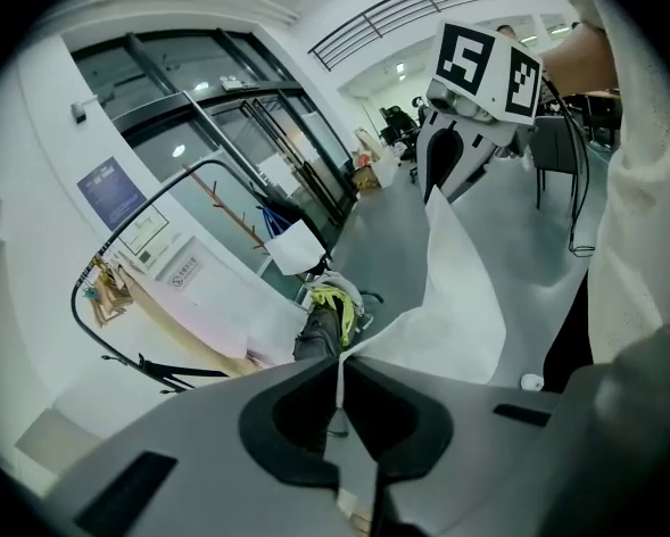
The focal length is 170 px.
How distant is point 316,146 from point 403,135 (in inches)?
75.26

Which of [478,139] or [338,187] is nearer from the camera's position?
[478,139]

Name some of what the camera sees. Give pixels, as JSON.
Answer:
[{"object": "cloth", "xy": [465, 315]}, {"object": "fabric", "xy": [340, 370]}]

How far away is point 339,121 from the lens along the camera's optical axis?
10.192 feet

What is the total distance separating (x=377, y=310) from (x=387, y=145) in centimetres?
406.3

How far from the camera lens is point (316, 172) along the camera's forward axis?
264.2 cm

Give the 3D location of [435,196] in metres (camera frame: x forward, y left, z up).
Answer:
(0.174, -0.116, 0.085)

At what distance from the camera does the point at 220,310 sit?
1.071 meters

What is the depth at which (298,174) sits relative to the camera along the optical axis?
7.672 ft

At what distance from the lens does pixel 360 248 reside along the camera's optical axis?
2.242 metres

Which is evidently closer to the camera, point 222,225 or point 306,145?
point 222,225

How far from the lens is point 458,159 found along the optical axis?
0.139 m

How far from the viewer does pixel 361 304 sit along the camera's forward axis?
1.254 m

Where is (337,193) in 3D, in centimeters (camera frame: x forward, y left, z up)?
(304.6, -3.7, 138.8)

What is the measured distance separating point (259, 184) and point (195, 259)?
1207mm

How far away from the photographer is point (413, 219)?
200.4cm

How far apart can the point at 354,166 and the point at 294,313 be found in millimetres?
3478

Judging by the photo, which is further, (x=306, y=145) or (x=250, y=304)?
(x=306, y=145)
